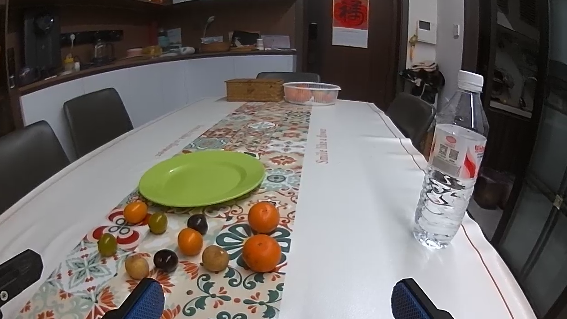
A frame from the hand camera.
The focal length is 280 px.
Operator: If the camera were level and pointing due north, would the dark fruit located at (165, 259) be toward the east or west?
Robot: west
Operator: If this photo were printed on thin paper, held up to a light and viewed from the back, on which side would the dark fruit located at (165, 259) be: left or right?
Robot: right
